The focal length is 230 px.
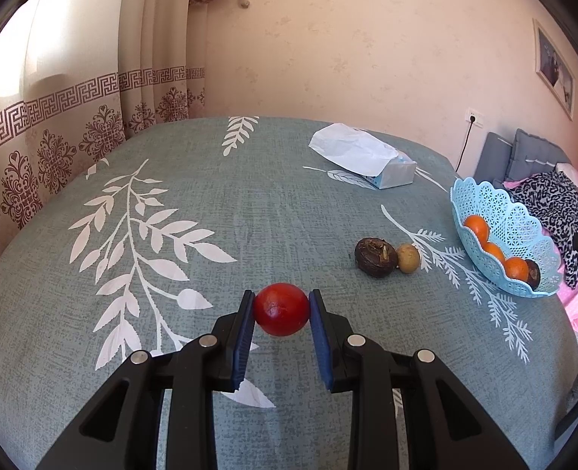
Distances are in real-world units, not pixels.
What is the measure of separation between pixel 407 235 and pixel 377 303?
0.108 metres

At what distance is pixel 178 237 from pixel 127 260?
2.24 inches

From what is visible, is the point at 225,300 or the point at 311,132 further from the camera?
the point at 311,132

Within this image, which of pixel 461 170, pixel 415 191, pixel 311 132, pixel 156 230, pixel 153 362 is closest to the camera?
pixel 153 362

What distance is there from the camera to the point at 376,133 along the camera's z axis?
0.488 metres

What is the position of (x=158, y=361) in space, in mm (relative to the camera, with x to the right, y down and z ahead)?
(-46, 45, 64)

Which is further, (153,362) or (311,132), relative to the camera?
(311,132)

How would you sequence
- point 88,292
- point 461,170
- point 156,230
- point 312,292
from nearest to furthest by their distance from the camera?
1. point 312,292
2. point 88,292
3. point 156,230
4. point 461,170

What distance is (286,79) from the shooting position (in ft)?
2.944

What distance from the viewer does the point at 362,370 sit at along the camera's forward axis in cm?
6.1

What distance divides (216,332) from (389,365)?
0.213 feet

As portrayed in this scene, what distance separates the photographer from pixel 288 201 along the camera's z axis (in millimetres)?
266

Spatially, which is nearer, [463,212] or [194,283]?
[194,283]

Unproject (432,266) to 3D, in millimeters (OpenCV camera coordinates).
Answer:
(151, 33, 211)

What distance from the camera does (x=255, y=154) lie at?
0.359 m

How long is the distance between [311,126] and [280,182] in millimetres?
231

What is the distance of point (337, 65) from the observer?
855 millimetres

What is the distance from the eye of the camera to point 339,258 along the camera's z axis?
0.209 meters

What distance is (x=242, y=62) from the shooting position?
2.721ft

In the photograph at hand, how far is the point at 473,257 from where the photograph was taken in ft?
0.652

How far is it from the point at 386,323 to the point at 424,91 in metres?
1.283

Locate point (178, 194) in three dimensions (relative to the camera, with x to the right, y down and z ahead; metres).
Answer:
(-0.134, -0.049, 0.256)

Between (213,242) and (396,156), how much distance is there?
26.5cm
